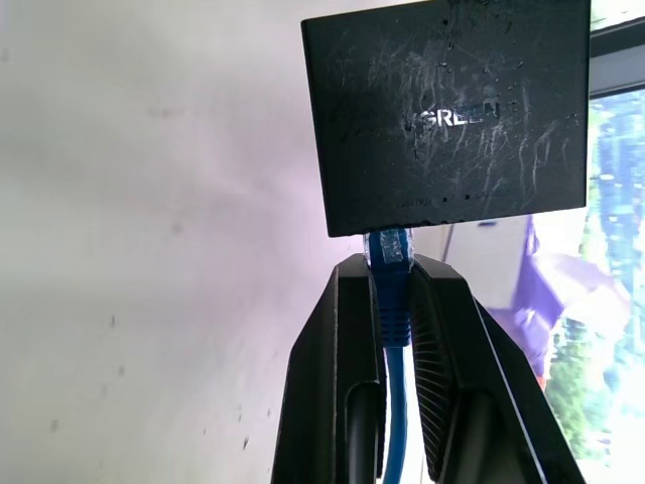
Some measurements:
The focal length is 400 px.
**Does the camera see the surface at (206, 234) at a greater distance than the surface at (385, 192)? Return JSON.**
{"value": true}

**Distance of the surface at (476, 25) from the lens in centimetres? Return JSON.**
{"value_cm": 7.0}

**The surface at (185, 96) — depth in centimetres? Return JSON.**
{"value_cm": 14.7}

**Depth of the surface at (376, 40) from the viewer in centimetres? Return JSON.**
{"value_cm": 7.1}

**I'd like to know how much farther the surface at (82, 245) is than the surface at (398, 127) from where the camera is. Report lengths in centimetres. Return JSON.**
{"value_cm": 4.2}

